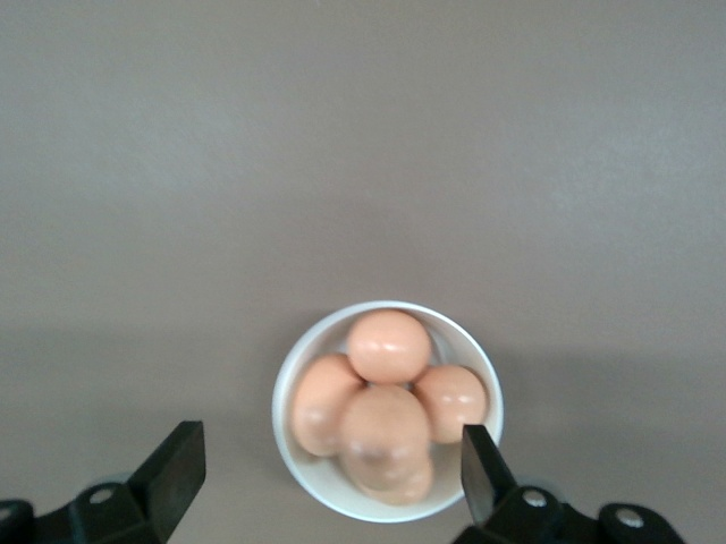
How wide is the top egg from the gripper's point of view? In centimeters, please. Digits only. 4.3
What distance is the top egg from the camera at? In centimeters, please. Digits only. 22.2
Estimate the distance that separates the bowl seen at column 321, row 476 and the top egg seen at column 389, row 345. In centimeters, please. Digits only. 8.4
